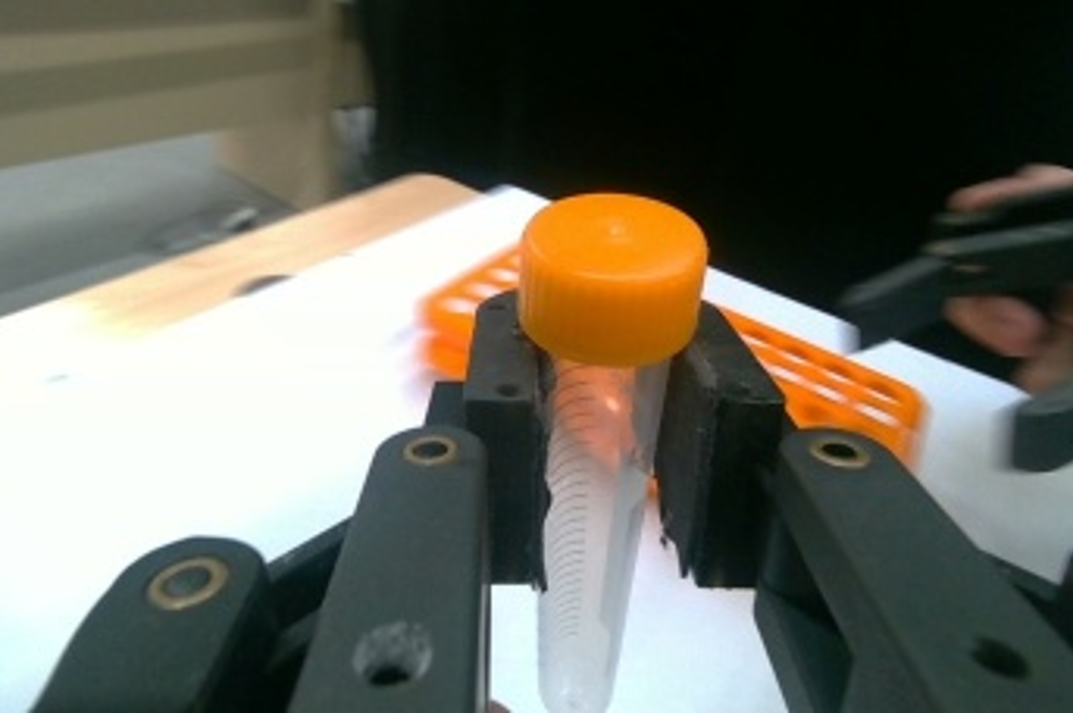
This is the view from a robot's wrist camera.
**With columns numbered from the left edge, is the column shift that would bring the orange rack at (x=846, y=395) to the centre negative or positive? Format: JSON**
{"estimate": "negative"}

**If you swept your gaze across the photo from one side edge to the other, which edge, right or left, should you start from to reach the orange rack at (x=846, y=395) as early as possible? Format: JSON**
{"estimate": "right"}

